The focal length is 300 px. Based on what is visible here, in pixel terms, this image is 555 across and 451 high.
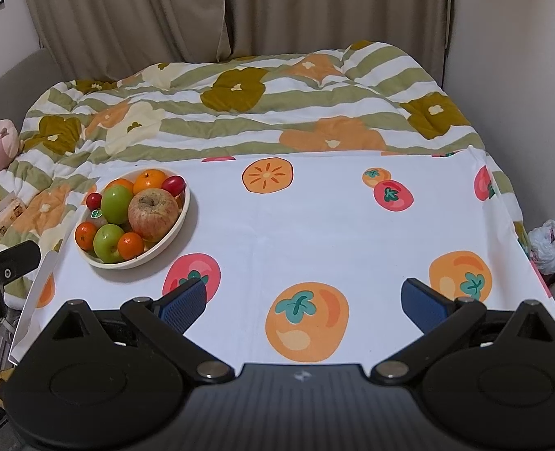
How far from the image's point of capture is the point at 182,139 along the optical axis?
0.903 metres

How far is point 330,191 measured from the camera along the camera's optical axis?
1.443 ft

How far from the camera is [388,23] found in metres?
1.137

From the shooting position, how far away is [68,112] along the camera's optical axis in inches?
42.18

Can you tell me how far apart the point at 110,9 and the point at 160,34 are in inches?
13.22

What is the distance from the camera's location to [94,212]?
406 mm

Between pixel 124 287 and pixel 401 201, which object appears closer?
pixel 124 287

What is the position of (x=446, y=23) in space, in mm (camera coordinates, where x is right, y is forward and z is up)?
(763, 1009, 923)

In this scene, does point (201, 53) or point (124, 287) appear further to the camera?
point (201, 53)

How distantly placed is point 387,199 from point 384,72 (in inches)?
31.55

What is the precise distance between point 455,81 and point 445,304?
1.451 metres

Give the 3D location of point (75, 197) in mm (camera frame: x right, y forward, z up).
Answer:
(-648, 814, 79)

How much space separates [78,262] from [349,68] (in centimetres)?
114.3

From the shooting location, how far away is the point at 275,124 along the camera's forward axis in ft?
2.859

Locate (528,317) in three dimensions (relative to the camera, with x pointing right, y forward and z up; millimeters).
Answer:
(72, 64, -29)

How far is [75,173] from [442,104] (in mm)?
1258

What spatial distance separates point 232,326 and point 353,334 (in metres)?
0.133

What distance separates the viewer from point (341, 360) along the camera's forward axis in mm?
286

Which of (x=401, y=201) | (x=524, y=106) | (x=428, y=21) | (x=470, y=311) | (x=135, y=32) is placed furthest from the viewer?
(x=135, y=32)

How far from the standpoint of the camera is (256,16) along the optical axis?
1146 mm

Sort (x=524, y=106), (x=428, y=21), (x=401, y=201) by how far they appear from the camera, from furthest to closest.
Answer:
(x=428, y=21)
(x=524, y=106)
(x=401, y=201)

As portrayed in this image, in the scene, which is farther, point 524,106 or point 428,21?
point 428,21

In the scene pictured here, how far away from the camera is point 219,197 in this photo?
45.8cm
